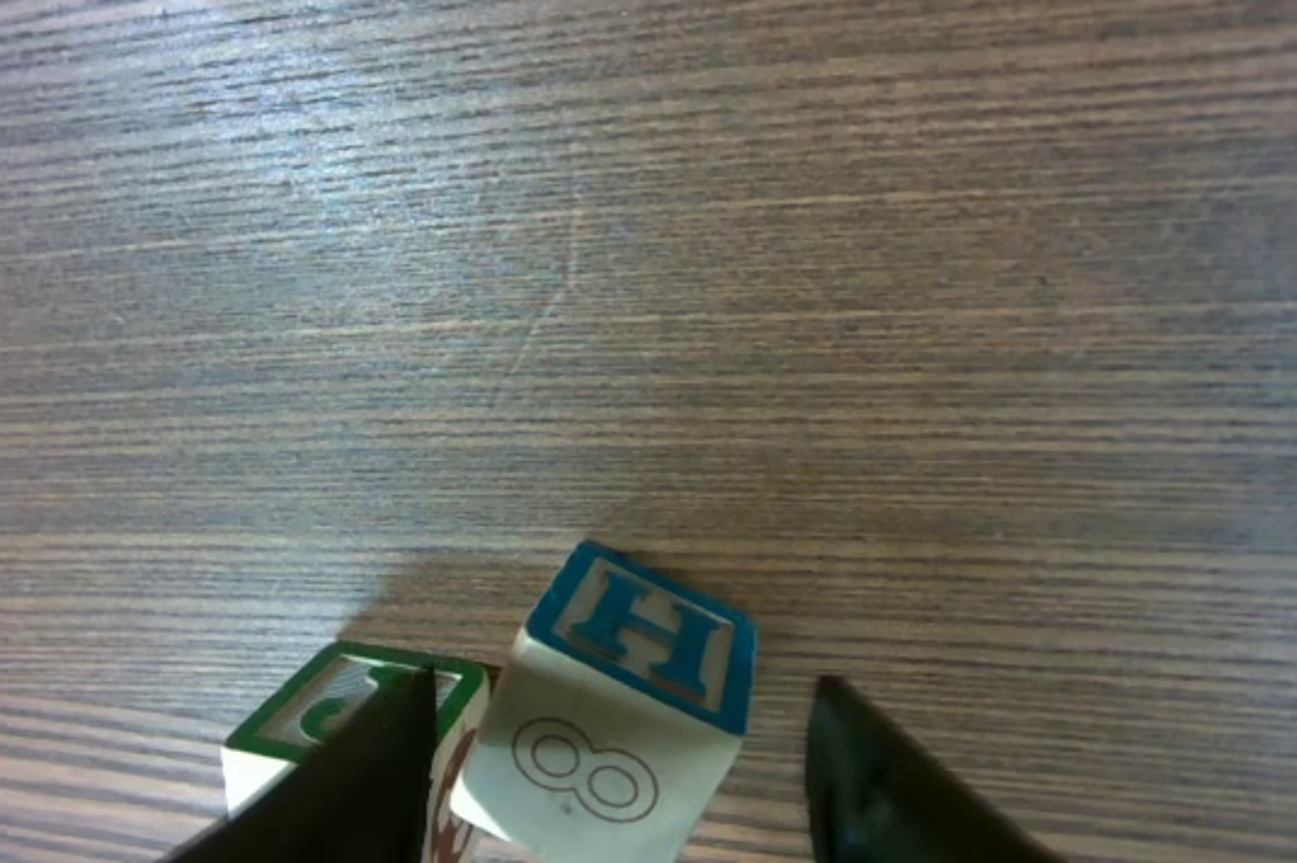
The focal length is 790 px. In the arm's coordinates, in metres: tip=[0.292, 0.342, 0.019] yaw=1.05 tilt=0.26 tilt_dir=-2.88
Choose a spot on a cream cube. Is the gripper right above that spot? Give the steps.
Cream cube: pixel (614, 726)
Spot straight below the gripper: (621, 703)
Offset right in the picture: about -0.002 m
Offset up in the picture: about -0.003 m
Picture right, in the arm's axes = (cos(yaw), sin(yaw)) = (cos(1.05), sin(1.05)) = (0.498, 0.867)
Picture up, in the arm's axes = (-sin(yaw), cos(yaw)) = (-0.867, 0.498)
Move = offset right * picture right + offset up * picture up = -0.002 * (0.498, 0.867) + (-0.003) * (-0.867, 0.498) = (0.002, -0.003) m
New position = tip + move = (0.292, 0.342) + (0.002, -0.003) = (0.294, 0.339) m
Distance to move = sqrt(0.002^2 + (-0.003)^2) = 0.004 m
Lined up (within 0.02 m)? 0.004 < 0.02, so yes
